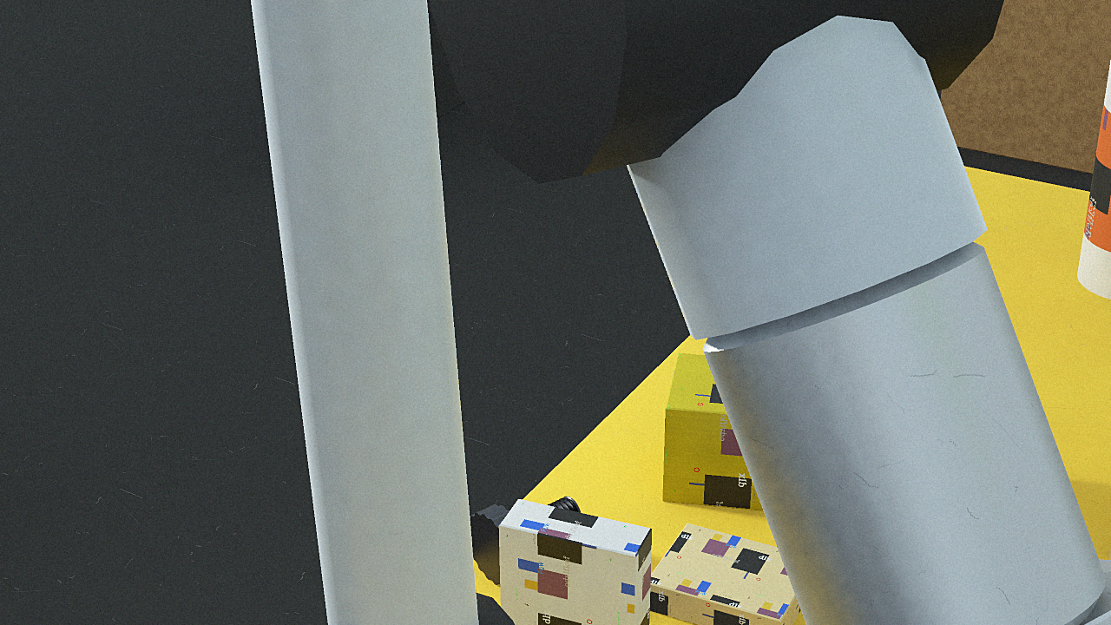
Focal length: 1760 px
Question: Quick one: depth of the box located at [722, 581] (cm)?
Answer: 104.7 centimetres

Question: How far back from the lens is the spot at [953, 223] (cm)?
Answer: 31.6 centimetres

Question: Find the depth of the spot at [3, 273]. Give it in cm.
Answer: 312.1 centimetres

Question: Compute the depth of the spot at [1101, 461] in camera coordinates. Give it in cm.
Answer: 119.6 centimetres

Question: Depth estimate for the spot at [673, 445], please. Give it in cm.
Answer: 113.4 centimetres

